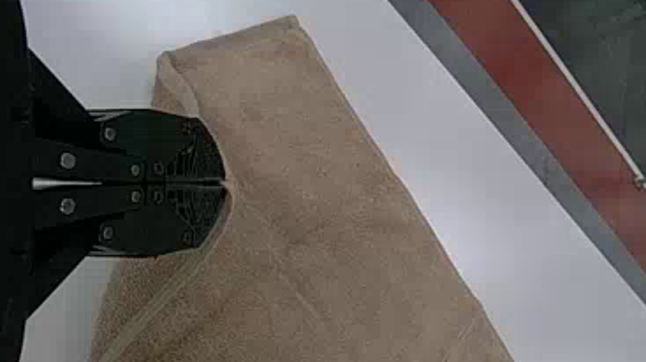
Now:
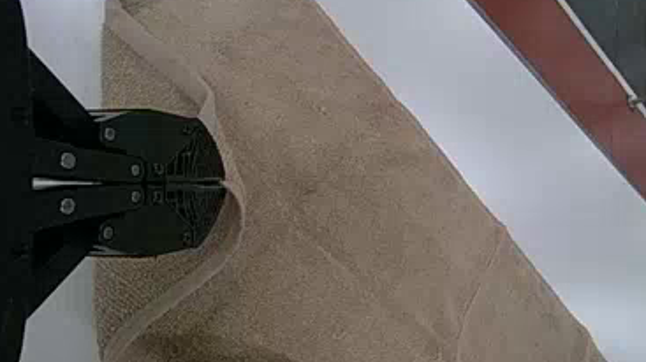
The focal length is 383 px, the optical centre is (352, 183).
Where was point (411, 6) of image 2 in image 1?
[430, 114]
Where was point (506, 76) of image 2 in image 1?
[511, 177]
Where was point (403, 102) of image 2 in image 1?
[417, 202]
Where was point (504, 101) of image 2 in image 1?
[508, 200]
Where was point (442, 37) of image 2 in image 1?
[456, 142]
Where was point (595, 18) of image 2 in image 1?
[605, 99]
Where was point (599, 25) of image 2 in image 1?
[608, 106]
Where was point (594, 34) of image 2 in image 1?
[603, 114]
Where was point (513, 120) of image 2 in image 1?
[515, 218]
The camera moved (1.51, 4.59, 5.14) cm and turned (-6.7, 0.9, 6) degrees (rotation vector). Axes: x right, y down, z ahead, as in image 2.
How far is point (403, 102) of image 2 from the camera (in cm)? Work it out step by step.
Match in image 1: (417, 202)
Lens distortion: small
Corrected for the turn = (417, 202) rotated by (6.7, -0.9, -6) degrees = (410, 151)
Shift in y = 151 - 102 = 49 px
Pixels from centre = 151 - 183 = -32 px
Depth = (focal length * move down - pixels from centre * move ahead) / shift = (383 * 4.59 - (-32) * 5.14) / 49 = (1757.97 - (-164.48)) / 49 = 1922.45 / 49 = 39.2 cm
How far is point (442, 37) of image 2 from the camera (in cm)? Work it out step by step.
Match in image 1: (456, 142)
Lens distortion: small
Corrected for the turn = (456, 142) rotated by (6.7, -0.9, -6) degrees = (444, 86)
Shift in y = 86 - 37 = 49 px
Pixels from centre = 86 - 183 = -97 px
Depth = (focal length * move down - pixels from centre * move ahead) / shift = (383 * 4.59 - (-97) * 5.14) / 49 = (1757.97 - (-498.58)) / 49 = 2256.55 / 49 = 46.1 cm
